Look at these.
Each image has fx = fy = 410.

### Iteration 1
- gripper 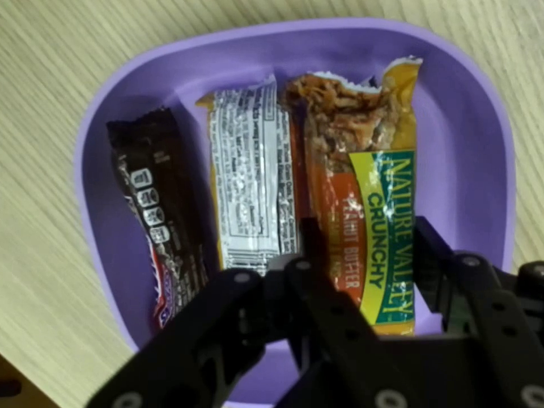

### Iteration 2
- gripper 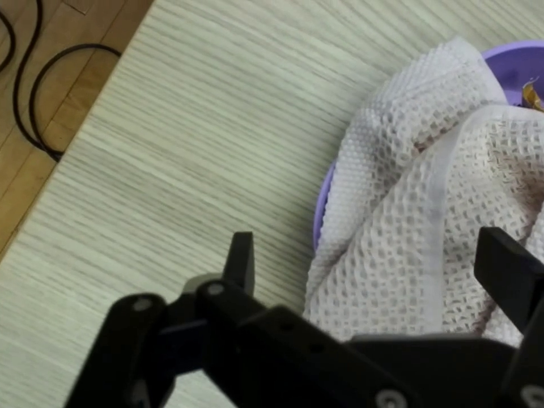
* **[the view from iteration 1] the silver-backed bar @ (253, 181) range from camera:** 0.171 metres
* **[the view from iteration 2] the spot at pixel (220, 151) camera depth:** 0.215 metres
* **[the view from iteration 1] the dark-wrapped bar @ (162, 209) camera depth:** 0.179 metres
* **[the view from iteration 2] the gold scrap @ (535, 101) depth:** 0.203 metres
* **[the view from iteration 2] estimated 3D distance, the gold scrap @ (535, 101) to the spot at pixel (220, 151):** 0.161 metres
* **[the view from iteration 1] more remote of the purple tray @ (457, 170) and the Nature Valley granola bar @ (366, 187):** the purple tray
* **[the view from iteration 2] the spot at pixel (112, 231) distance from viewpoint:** 0.210 metres
